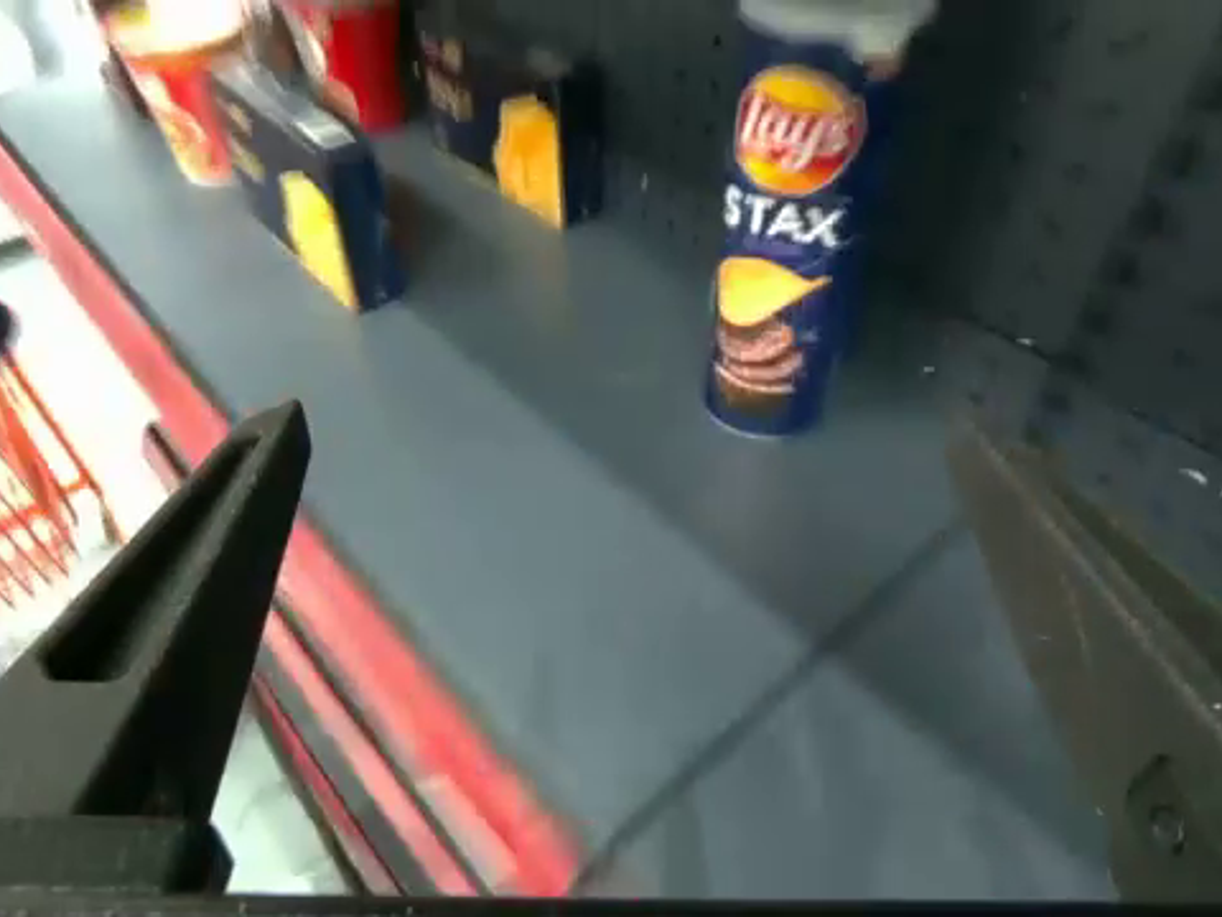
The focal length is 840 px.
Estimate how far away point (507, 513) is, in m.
0.416
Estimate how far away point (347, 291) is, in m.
0.514
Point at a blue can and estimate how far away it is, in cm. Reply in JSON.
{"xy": [813, 118], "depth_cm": 32.1}
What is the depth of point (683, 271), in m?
0.556
